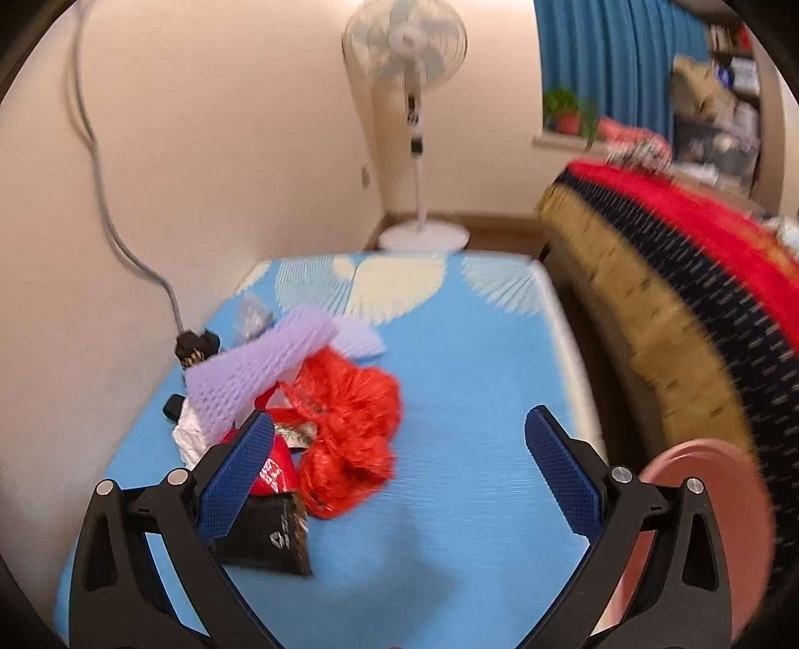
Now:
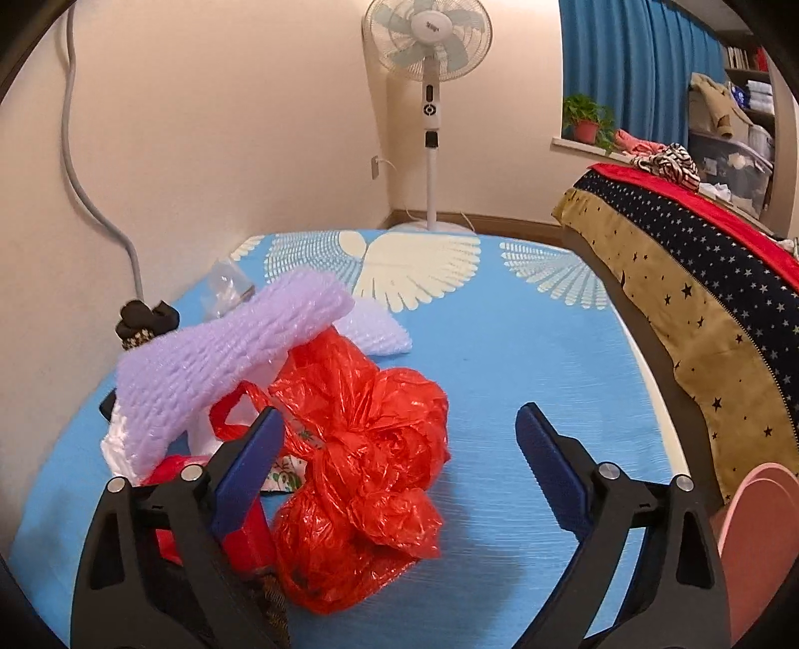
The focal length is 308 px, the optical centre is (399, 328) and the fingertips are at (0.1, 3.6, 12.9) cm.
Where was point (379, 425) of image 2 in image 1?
[355, 400]
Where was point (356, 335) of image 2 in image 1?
[347, 345]
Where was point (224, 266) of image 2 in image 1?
[249, 301]
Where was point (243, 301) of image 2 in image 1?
[267, 325]
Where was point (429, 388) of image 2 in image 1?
[386, 379]
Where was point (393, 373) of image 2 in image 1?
[364, 371]
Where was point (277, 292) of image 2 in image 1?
[292, 323]
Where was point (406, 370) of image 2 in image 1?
[373, 368]
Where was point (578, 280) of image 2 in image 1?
[522, 289]
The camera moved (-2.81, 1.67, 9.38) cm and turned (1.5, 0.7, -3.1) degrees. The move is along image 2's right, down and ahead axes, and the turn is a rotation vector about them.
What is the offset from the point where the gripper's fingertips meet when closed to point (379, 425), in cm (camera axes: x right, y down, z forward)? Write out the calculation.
Match in image 1: (355, 400)
Lens distortion: small
With the camera's turn undone = (355, 400) rotated by (-1.5, -0.7, 3.1) degrees = (347, 406)
Disparity in x = 347 - 379 = -32 px
Pixels from centre = 347 - 399 = -52 px
Depth = (focal length * move right - pixels from centre * move ahead) / disparity = (308 * (-2.81) - (-52) * 9.38) / (-32) = (-865.48 - (-487.76)) / (-32) = -377.72 / (-32) = 11.8 cm
Right of the camera ≈ -0.8 cm
Down from the camera ≈ 3.9 cm
Offset = (right, down, depth) - fingertips = (-0.8, 3.9, 11.8) - (0.1, 3.6, 12.9) = (-0.9, 0.3, -1.1) cm
Is that point where the fingertips would close? yes
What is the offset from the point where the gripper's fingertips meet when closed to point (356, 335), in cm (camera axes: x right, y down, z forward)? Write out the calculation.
Match in image 1: (347, 345)
Lens distortion: small
With the camera's turn undone = (347, 345) rotated by (-1.5, -0.7, 3.1) degrees = (342, 350)
Disparity in y = 350 - 335 = 15 px
Pixels from centre = 350 - 328 = 22 px
Depth = (focal length * move down - pixels from centre * move ahead) / disparity = (308 * 1.67 - 22 * 9.38) / 15 = (514.36 - 206.36) / 15 = 308 / 15 = 20.5 cm
Right of the camera = (x - centre x) * depth / focal length = (356 - 399) * 20.5 / 308 = -2.9 cm
Down from the camera = (y - centre y) * depth / focal length = (335 - 328) * 20.5 / 308 = 0.5 cm
Offset = (right, down, depth) - fingertips = (-2.9, 0.5, 20.5) - (0.1, 3.6, 12.9) = (-3.0, -3.1, 7.6) cm
Is that point where the fingertips would close? no
